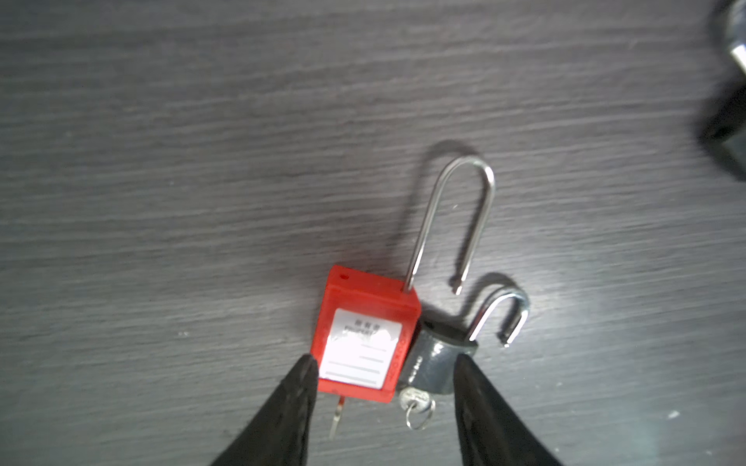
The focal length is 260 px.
Say left or right: where is the gripper relative to the dark lock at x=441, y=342 in the picture?
Left.
Hey, how would you shift the dark lock at x=441, y=342 so it ends up where the red padlock at x=371, y=308 is? Use the camera's left/right, up/down and forward/back. [cm]
3.1 centimeters left, 1.9 centimeters up, 1.6 centimeters back.
